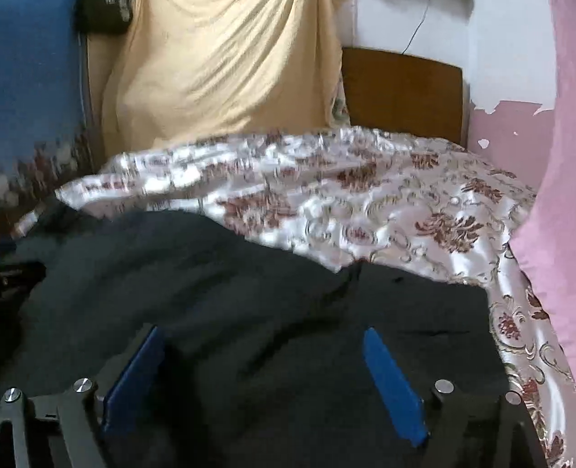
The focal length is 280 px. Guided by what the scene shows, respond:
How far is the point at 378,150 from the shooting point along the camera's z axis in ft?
3.63

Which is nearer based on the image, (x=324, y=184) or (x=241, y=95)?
(x=324, y=184)

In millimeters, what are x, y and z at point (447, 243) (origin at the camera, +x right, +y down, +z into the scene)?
(284, 11, 438)

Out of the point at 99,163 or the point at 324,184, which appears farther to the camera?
the point at 99,163

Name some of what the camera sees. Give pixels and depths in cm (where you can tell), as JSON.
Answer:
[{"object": "shiny floral bedspread", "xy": [417, 199], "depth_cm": 59.5}, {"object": "pink cloth", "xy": [567, 181]}, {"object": "small black bag", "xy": [105, 9]}]

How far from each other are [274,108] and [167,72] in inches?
21.75

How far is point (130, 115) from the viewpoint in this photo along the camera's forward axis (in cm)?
108.2

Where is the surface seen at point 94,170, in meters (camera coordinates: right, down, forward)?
(-0.960, -0.342, 1.136)

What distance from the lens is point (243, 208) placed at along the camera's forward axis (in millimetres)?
498

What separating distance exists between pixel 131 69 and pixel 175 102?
0.39m

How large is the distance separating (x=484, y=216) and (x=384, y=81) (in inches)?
45.07

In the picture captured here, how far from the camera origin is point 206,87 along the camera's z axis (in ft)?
3.59

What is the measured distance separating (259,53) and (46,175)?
42.17 inches

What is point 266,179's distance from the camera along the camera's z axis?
60.9 cm

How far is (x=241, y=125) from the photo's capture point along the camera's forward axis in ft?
3.45

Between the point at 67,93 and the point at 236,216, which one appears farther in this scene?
the point at 67,93

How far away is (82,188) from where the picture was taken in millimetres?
492

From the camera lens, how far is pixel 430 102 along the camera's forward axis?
51.68 inches
